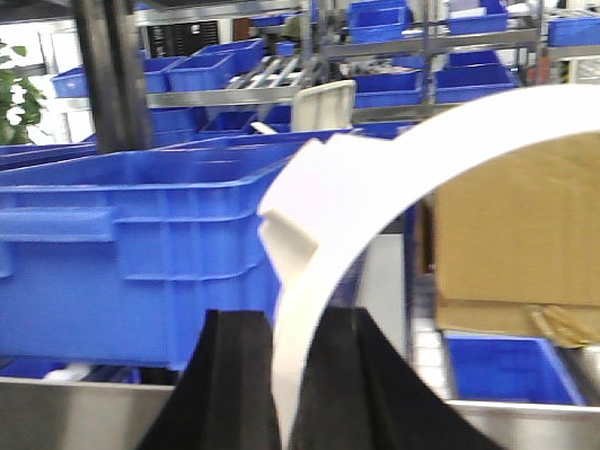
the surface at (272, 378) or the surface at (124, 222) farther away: surface at (124, 222)
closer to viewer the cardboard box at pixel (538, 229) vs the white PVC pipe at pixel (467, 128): white PVC pipe
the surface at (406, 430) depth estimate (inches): 3
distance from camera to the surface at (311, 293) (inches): 4
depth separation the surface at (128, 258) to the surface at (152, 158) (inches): 14
